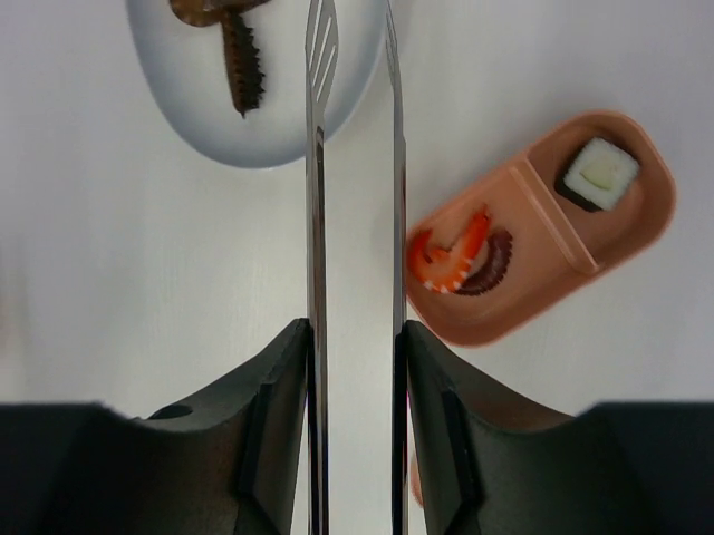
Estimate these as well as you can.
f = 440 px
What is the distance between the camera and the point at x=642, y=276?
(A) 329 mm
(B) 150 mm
A
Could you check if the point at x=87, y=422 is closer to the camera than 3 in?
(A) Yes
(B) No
A
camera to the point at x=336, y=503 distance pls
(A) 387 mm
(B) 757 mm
A
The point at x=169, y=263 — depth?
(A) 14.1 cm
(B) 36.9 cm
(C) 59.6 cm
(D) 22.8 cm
B
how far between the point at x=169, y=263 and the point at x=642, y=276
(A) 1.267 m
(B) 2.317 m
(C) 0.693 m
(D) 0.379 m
D
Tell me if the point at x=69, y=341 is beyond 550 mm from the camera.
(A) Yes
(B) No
B
